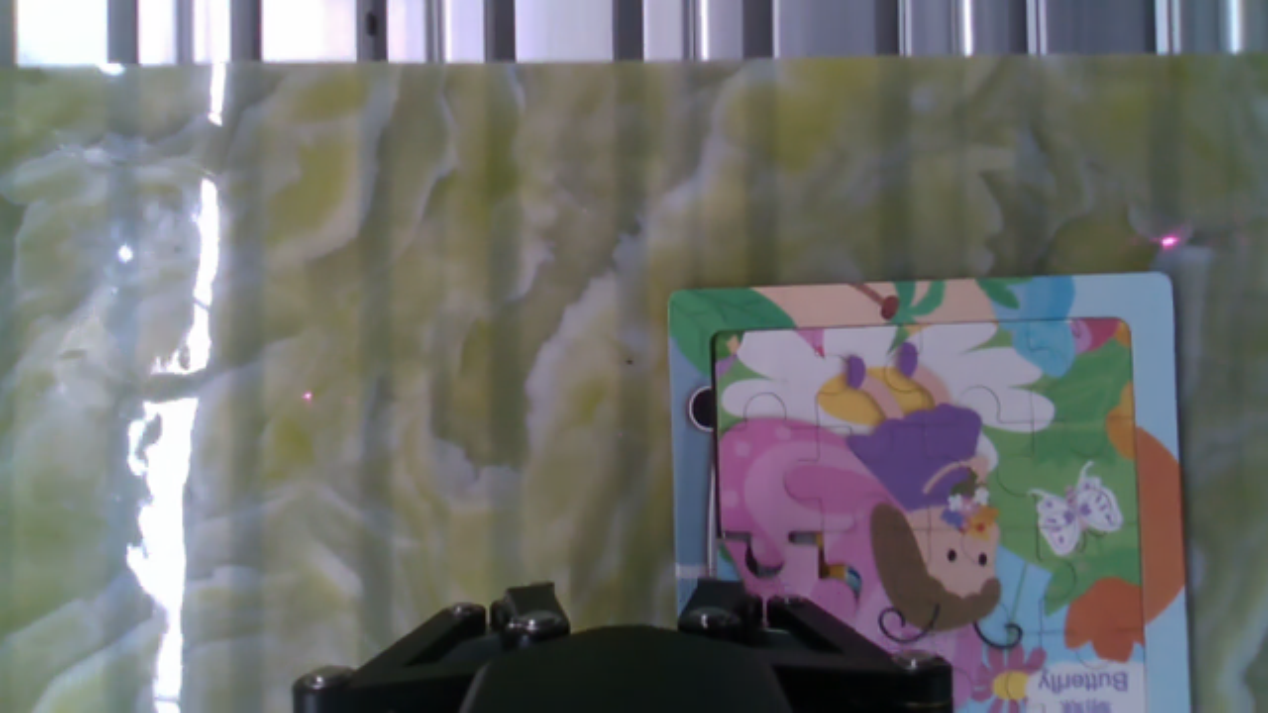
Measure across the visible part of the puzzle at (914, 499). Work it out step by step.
Physical size ≈ 14.6 cm
Edges: (676, 508), (1179, 491)
Size in pixels = sqrt((1179 - 676)^2 + (508 - 491)^2) = 503 px
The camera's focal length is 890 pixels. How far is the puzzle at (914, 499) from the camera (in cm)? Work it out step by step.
Depth = focal length * physical size / size in pixels = 890 * 14.6 / 503 = 25.8 cm
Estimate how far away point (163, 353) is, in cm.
27.8
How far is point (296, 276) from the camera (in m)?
0.28
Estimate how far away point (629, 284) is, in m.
0.27
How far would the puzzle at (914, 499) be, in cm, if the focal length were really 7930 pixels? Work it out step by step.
Depth = focal length * physical size / size in pixels = 7930 * 14.6 / 503 = 230.2 cm
